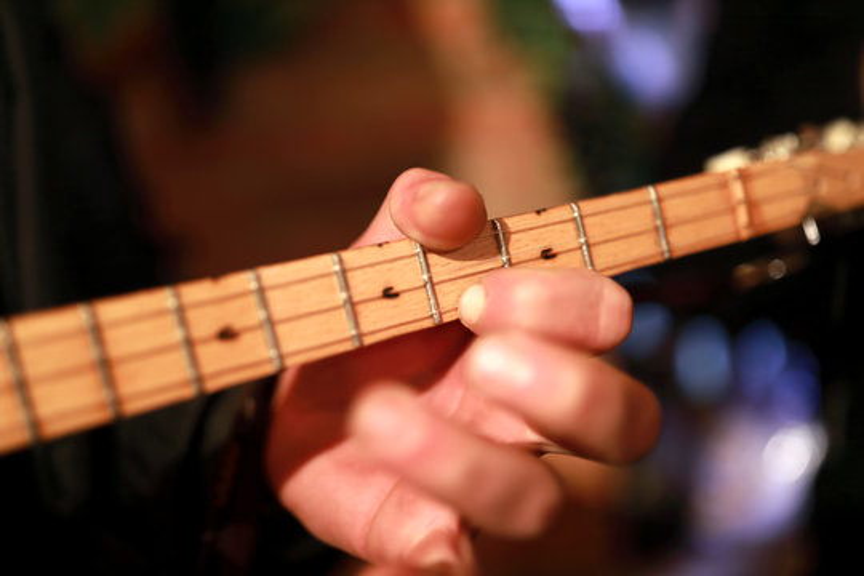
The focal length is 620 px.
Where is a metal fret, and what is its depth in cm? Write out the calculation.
Pixel: (100, 359)
Opposite edges: (84, 303), (119, 418)
Size in pixels = sqrt((119 - 84)^2 + (418 - 303)^2) = 120 px
Actual size ≈ 2.8 cm
Depth = focal length * actual size / size in pixels = 620 * 2.8 / 120 = 14.5 cm
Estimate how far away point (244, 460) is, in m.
0.21
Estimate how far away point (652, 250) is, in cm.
20.1
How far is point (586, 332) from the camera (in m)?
0.16
